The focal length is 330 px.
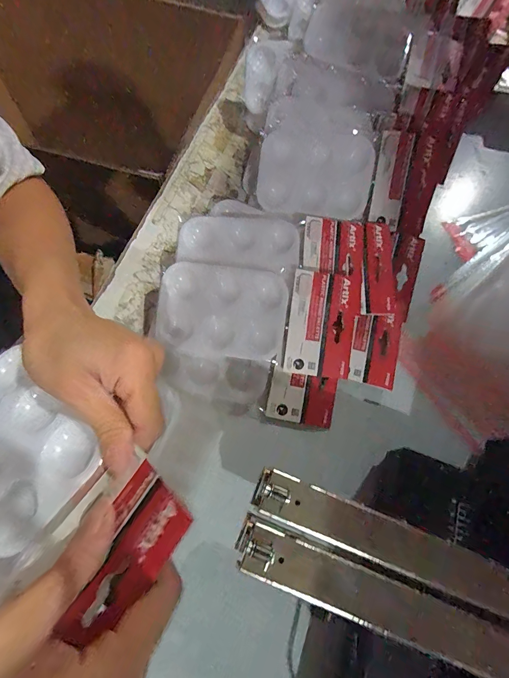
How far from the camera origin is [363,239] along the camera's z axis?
35.5 cm

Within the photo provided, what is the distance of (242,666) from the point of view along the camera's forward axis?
253 mm

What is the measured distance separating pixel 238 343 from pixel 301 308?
2.77 inches

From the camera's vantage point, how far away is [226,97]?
48.9cm

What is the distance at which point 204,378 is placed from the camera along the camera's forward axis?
32.8 centimetres

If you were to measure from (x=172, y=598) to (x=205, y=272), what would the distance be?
0.253 metres

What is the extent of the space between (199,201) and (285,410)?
282mm

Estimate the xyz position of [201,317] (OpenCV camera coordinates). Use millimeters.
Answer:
(-53, -21, 328)

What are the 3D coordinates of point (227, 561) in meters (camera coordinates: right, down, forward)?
(-0.022, 0.183, 0.274)

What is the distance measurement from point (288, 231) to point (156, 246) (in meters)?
0.159

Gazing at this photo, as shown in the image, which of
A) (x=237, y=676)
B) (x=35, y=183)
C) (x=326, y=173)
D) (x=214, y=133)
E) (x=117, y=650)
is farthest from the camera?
(x=214, y=133)

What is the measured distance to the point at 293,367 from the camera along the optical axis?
323 mm

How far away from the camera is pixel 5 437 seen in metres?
0.208

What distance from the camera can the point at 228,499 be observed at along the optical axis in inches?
11.70

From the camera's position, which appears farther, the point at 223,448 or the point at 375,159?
the point at 375,159

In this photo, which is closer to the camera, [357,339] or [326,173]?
[357,339]

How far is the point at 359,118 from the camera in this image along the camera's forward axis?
1.258 feet

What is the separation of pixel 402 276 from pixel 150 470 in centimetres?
33.4

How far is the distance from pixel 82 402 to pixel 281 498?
0.406 feet

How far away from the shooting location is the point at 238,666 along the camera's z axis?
25.3cm

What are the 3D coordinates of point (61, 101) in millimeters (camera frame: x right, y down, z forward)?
(-300, -371, 518)

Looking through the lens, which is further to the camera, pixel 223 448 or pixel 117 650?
pixel 223 448

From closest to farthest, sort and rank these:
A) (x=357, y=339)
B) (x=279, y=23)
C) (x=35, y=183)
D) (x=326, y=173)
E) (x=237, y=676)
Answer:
1. (x=237, y=676)
2. (x=35, y=183)
3. (x=357, y=339)
4. (x=326, y=173)
5. (x=279, y=23)
